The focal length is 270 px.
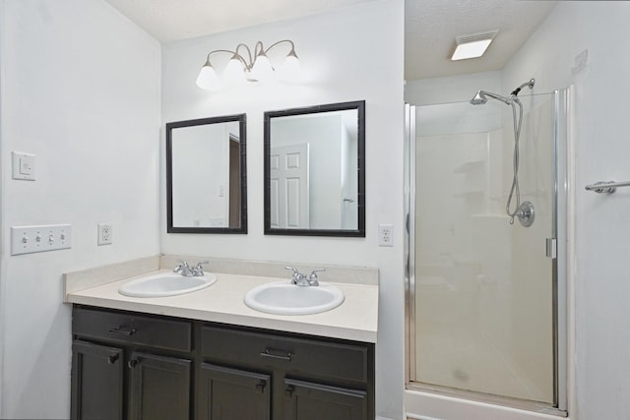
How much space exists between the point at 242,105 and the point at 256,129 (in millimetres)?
168

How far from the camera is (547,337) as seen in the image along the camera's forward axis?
4.74 feet

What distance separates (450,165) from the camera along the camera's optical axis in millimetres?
1632

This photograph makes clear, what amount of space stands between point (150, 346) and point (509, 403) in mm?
1766

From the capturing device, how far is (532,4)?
1210 millimetres

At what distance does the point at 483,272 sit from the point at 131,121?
7.31ft

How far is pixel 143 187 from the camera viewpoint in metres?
1.62

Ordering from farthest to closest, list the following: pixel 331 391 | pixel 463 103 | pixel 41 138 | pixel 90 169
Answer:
pixel 463 103
pixel 90 169
pixel 41 138
pixel 331 391

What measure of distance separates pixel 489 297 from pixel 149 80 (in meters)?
2.42

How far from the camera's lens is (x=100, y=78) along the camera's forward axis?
4.44ft

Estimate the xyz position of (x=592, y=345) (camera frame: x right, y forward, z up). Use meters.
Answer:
(1.20, 1.17, -0.59)

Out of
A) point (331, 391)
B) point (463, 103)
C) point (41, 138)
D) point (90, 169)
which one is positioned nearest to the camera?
point (331, 391)

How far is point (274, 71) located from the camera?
5.01ft

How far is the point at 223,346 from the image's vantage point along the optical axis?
40.3 inches

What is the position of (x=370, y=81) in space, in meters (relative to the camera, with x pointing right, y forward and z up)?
(0.28, 1.39, 0.66)

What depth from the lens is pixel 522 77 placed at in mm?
1631

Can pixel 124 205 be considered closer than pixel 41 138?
No

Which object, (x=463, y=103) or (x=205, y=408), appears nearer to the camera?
(x=205, y=408)

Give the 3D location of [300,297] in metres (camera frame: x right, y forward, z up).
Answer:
(-0.07, 1.33, -0.43)

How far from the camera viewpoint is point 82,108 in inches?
49.9

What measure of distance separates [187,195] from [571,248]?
2093 mm

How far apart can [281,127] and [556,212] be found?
59.3 inches

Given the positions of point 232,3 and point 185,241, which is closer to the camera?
point 232,3
